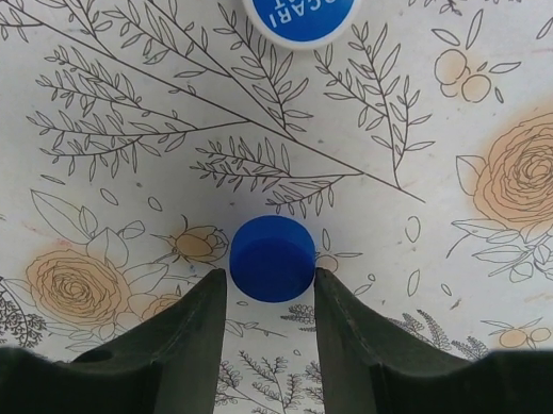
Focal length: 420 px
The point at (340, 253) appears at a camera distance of 0.152 meters.
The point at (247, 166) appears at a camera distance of 0.136 meters.
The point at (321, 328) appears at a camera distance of 0.119 meters.
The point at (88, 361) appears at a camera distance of 0.069 meters.
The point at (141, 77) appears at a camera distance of 0.122 meters.
